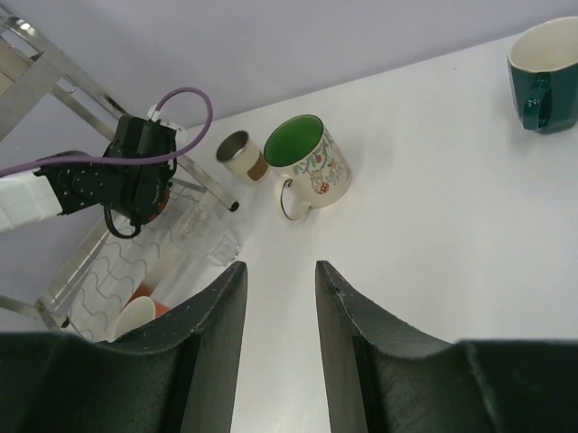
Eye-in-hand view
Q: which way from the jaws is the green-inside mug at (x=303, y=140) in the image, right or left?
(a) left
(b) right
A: b
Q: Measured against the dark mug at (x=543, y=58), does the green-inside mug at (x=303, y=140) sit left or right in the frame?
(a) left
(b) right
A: a
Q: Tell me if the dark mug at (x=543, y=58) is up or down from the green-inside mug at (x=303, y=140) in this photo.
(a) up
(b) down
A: a
